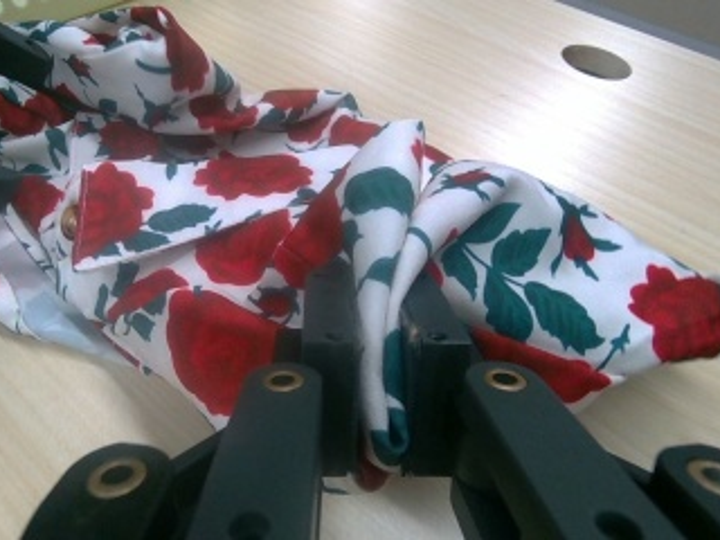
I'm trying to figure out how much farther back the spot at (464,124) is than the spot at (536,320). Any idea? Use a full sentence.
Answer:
Compared with the spot at (536,320), the spot at (464,124) is farther from the lens by 15.8 cm.
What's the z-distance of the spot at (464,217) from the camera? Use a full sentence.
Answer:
The depth of the spot at (464,217) is 11.4 cm.
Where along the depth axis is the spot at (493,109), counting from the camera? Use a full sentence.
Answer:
In camera coordinates, the spot at (493,109) has a depth of 30.7 cm.
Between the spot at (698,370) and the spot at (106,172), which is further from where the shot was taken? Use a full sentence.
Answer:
Comparing how far the spot at (106,172) and the spot at (698,370) are from the camera, the farther is the spot at (698,370).
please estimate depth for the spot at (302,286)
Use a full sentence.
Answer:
From the lens, the spot at (302,286) is about 12.3 cm away.
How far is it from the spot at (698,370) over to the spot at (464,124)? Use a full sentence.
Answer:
Going straight from the spot at (698,370) to the spot at (464,124) covers 16.8 cm.
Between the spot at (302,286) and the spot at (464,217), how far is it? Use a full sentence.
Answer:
The distance from the spot at (464,217) to the spot at (302,286) is 4.2 cm.
